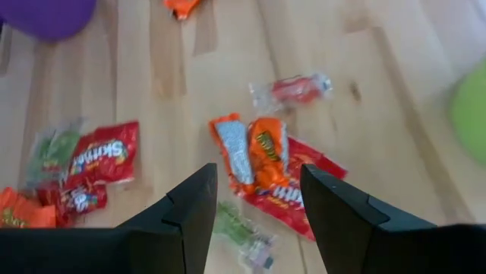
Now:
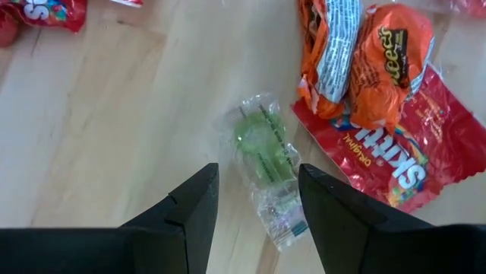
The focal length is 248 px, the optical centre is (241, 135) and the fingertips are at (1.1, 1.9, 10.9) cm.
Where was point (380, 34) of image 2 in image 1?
[256, 139]
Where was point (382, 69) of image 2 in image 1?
[264, 156]
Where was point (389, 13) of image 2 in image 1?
[257, 125]
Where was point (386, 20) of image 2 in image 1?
[256, 129]
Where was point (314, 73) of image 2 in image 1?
[232, 174]
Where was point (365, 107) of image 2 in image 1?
[262, 182]
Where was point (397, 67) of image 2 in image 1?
[272, 151]
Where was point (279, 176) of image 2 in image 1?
[241, 238]
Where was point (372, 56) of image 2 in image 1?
[257, 152]
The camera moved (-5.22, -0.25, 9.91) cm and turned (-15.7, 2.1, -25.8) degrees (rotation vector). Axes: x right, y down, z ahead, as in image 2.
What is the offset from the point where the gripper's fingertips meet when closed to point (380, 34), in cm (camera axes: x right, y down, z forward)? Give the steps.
In image 1: (256, 139)
Lens distortion: small
Without the rotation = (256, 139) rotated by (15.7, -2.1, 25.8) degrees = (260, 76)
Shift in x = 260 − 380 = -120 px
Pixels from centre = 260 − 241 = 19 px
Depth = (focal length × move right − pixels from centre × move ahead) ÷ shift = (248 × (-5.22) − 19 × 9.91) ÷ (-120) = (-1294.56 − 188.29) ÷ (-120) = -1482.85 ÷ (-120) = 12.4 cm
Right of the camera = (x − centre x) × depth ÷ focal length = (380 − 241) × 12.4 ÷ 248 = 7.0 cm
Down from the camera = (y − centre y) × depth ÷ focal length = (34 − 135) × 12.4 ÷ 248 = -5.1 cm
Offset = (right, down, depth) − fingertips = (7.0, -5.1, 12.4) − (1.1, 1.9, 10.9) = (5.9, -7.0, 1.5) cm
Between the fingers? no
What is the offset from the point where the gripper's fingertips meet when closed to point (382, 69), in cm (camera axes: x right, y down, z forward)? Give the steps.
In image 1: (264, 156)
Lens distortion: small
Without the rotation = (264, 156) rotated by (15.7, -2.1, 25.8) degrees = (259, 96)
Shift in x = 259 − 382 = -123 px
Pixels from centre = 259 − 241 = 18 px
Depth = (focal length × move right − pixels from centre × move ahead) ÷ shift = (248 × (-5.22) − 18 × 9.91) ÷ (-123) = (-1294.56 − 178.38) ÷ (-123) = -1472.94 ÷ (-123) = 12.0 cm
Right of the camera = (x − centre x) × depth ÷ focal length = (382 − 241) × 12.0 ÷ 248 = 6.8 cm
Down from the camera = (y − centre y) × depth ÷ focal length = (69 − 135) × 12.0 ÷ 248 = -3.2 cm
Offset = (right, down, depth) − fingertips = (6.8, -3.2, 12.0) − (1.1, 1.9, 10.9) = (5.7, -5.1, 1.1) cm
Between the fingers? no
